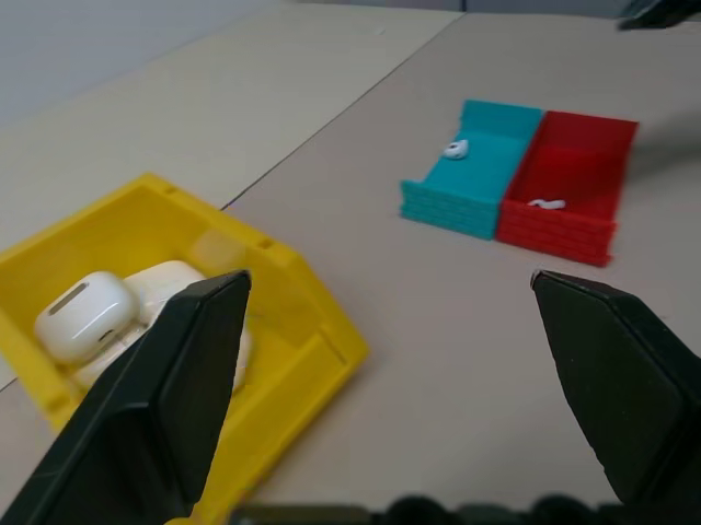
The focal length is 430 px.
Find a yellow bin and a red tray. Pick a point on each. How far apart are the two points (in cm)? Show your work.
Yellow bin: at (147, 224), depth ≈ 26.0 cm
Red tray: at (575, 161), depth ≈ 34.1 cm
Difference across the image ≈ 30.9 cm
Depth difference = 34.1 - 26.0 = 8.1 cm
Distance = √(difference across the image² + depth difference²) = √(30.9² + 8.1²) = 31.9 cm
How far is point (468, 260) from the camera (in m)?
0.275
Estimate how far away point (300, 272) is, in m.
0.197
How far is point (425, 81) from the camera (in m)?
0.485
